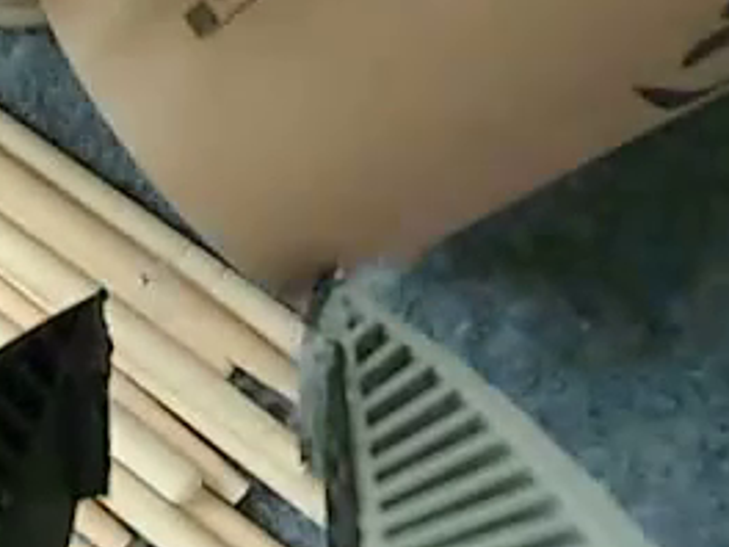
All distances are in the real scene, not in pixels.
The spot at pixel (230, 222) is how far from the spot at pixel (432, 34)? Round it. Answer: 1 inch
Of the two, the spot at pixel (111, 164) and the spot at pixel (432, 34), which one is farther back? Answer: The spot at pixel (111, 164)
So is the spot at pixel (335, 48) further from the camera than 10 inches, would you say? (yes/no) Answer: No
Using depth, how far is the spot at pixel (111, 164) from the spot at pixel (34, 476)? Round it. Answer: 3 inches
The spot at pixel (592, 244) vs the spot at pixel (230, 222): is the first one farther from the camera? (yes/no) Answer: Yes
What's the camera's distance to the spot at pixel (230, 476)? Round it. Answer: 7 inches
What distance separates the spot at pixel (34, 476) from the camera? Round it. Answer: 4 inches
